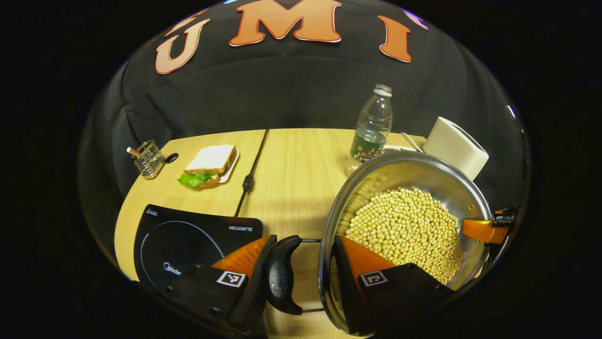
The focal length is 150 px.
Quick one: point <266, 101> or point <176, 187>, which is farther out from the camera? Point <266, 101>
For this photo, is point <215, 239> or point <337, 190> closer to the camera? Point <215, 239>
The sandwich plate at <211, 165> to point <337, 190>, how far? Approximately 27.2 centimeters
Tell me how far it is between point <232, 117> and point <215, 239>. Approximately 47.2 centimeters
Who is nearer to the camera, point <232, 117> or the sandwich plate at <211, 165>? The sandwich plate at <211, 165>
